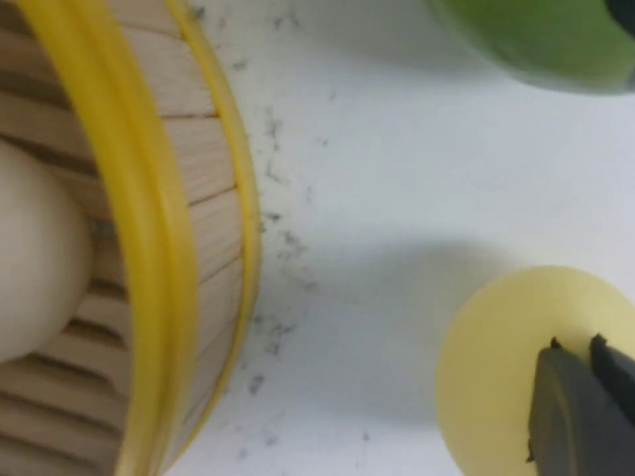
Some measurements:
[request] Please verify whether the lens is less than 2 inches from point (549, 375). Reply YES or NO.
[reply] NO.
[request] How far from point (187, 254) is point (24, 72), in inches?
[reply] 2.6 inches.
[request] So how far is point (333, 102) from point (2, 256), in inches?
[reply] 3.3 inches.
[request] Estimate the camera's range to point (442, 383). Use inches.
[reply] 5.3 inches.
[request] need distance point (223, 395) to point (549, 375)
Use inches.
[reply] 4.3 inches.
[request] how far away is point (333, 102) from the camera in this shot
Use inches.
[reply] 6.2 inches.
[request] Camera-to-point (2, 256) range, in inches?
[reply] 4.8 inches.
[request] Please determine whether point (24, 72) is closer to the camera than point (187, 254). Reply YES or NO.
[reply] NO.
